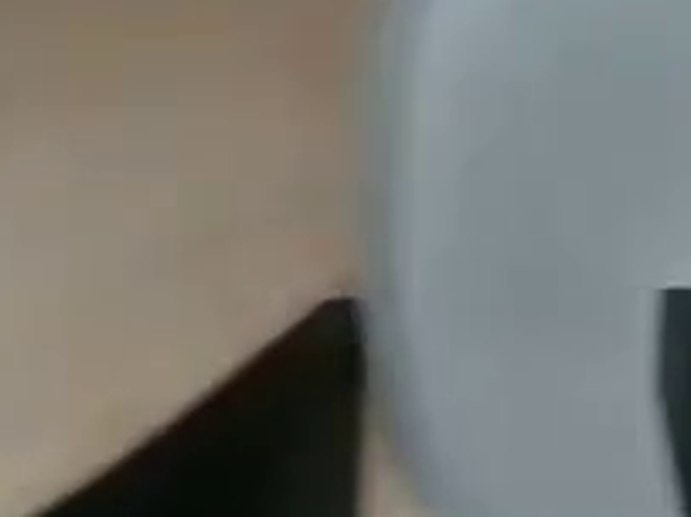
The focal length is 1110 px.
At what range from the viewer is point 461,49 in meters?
0.13

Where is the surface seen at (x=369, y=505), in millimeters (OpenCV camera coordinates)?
(4, 42, 195)

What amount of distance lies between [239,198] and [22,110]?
3.3 centimetres

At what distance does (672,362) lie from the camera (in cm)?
10.1

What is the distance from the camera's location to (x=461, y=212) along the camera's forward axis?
13.8 cm

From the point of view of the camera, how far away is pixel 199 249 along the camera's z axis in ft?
0.55

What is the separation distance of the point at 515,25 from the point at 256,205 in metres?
0.05

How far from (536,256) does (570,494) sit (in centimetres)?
3.1

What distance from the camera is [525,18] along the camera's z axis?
137 mm

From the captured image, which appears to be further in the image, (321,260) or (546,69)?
(321,260)

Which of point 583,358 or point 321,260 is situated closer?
point 583,358

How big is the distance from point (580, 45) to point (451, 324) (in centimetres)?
4.1

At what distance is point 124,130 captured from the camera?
156 millimetres

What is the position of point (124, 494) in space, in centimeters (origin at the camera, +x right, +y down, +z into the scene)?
(-1.3, 1.4, 6.9)

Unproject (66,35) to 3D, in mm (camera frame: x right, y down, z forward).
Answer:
(-37, -30, 148)

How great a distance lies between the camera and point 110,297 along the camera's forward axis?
0.17m

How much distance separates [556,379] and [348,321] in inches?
2.02

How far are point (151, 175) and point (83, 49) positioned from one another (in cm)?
2.1

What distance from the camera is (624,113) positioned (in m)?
0.15

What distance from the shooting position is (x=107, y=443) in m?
0.18
